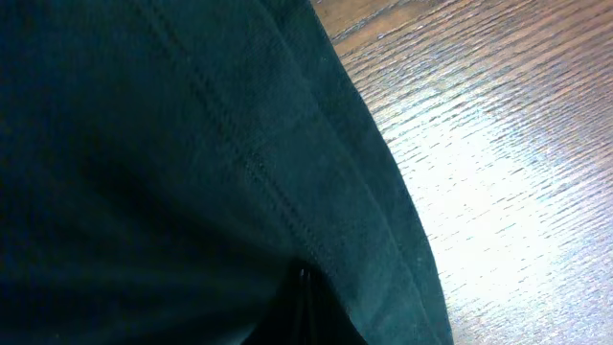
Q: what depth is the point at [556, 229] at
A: approx. 11.0 centimeters
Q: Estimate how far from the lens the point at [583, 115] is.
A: approx. 9.8 centimeters
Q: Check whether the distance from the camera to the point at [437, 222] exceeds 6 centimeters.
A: yes
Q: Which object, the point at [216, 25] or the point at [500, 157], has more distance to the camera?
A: the point at [500, 157]
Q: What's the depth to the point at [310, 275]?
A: approx. 9.1 centimeters
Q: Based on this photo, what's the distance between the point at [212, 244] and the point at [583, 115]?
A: approx. 12.2 centimeters
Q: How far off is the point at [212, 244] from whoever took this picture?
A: approx. 9.0 centimeters
